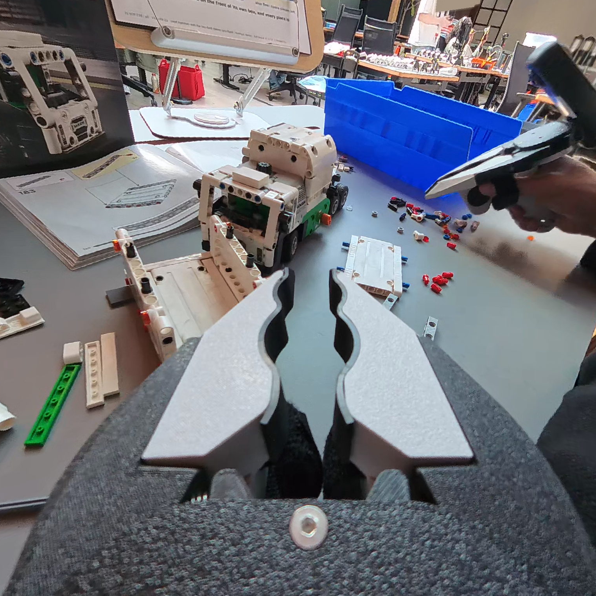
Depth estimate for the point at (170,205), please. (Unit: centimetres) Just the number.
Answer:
34.3
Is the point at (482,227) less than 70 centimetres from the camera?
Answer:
yes
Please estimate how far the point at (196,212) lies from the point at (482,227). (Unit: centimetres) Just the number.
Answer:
37.2
